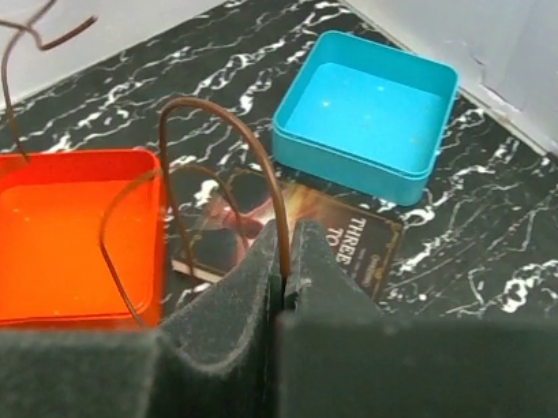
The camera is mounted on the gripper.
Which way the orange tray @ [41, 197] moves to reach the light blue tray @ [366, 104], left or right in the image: right.
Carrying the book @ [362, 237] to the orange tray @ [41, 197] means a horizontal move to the left in the frame.
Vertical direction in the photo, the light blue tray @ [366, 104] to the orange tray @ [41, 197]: down.
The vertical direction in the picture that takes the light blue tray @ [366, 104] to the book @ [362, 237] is down.
